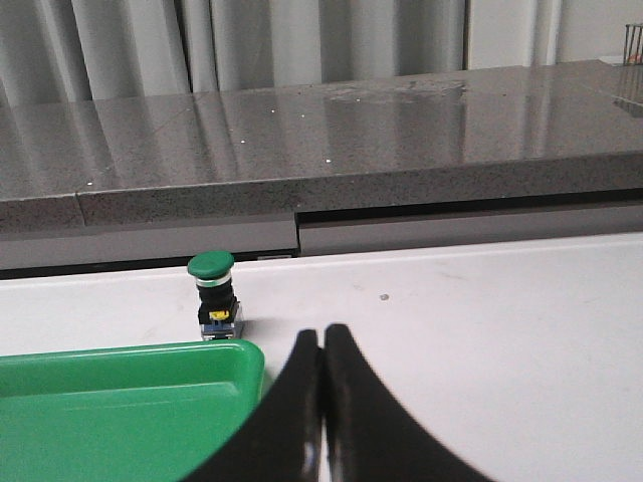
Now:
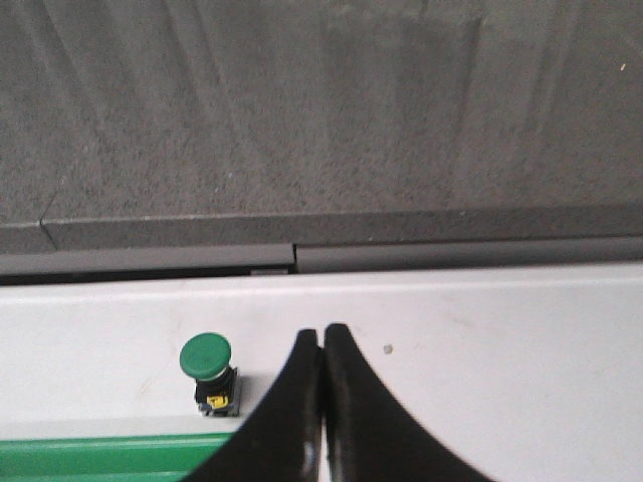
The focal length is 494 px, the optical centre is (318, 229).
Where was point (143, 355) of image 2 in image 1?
[153, 310]
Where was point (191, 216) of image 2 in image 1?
[205, 184]
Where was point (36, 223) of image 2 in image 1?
[72, 194]
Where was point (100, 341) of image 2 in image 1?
[114, 303]
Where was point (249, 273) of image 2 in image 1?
[256, 259]
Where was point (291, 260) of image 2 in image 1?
[295, 244]
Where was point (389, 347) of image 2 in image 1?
[385, 296]
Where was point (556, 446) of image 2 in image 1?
[554, 354]
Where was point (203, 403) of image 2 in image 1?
[206, 323]
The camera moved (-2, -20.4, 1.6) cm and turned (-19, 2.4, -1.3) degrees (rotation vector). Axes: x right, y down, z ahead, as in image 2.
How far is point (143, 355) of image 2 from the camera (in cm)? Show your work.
Match in image 1: (153, 310)
Lens distortion: small
Without the rotation = (153, 310) rotated by (19, -2.4, 1.3) degrees = (129, 141)
Parallax in y = 141 - 355 = -214 px
Pixels from centre = 141 - 229 = -88 px
Depth = (focal length × move down - pixels from centre × move ahead) / parallax = (494 × (-20.4) - (-88) × 1.6) / (-214) = (-10077.6 - (-140.8)) / (-214) = -9936.8 / (-214) = 46.4 cm
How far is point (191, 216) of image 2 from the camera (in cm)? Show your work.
Match in image 1: (205, 184)
Lens distortion: small
Without the rotation = (205, 184) rotated by (19, -2.4, 1.3) degrees = (174, 2)
Parallax in y = 2 - 216 = -214 px
Pixels from centre = 2 - 229 = -227 px
Depth = (focal length × move down - pixels from centre × move ahead) / parallax = (494 × (-20.4) - (-227) × 1.6) / (-214) = (-10077.6 - (-363.2)) / (-214) = -9714.4 / (-214) = 45.4 cm
